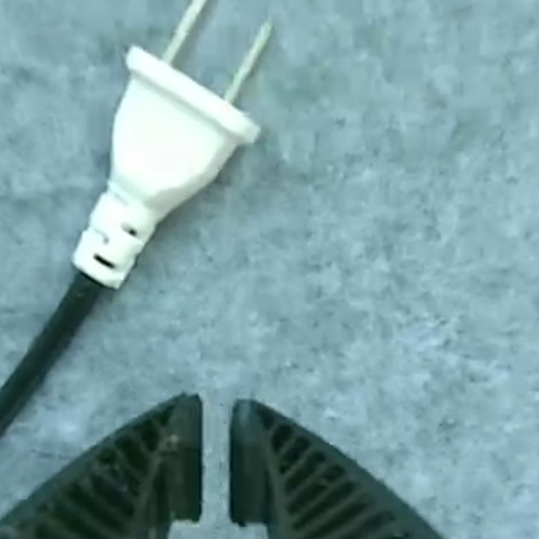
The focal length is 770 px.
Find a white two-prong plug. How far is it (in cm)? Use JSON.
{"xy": [175, 133], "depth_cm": 13.2}
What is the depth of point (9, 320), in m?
0.144
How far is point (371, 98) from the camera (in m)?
0.145
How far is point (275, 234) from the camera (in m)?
0.146
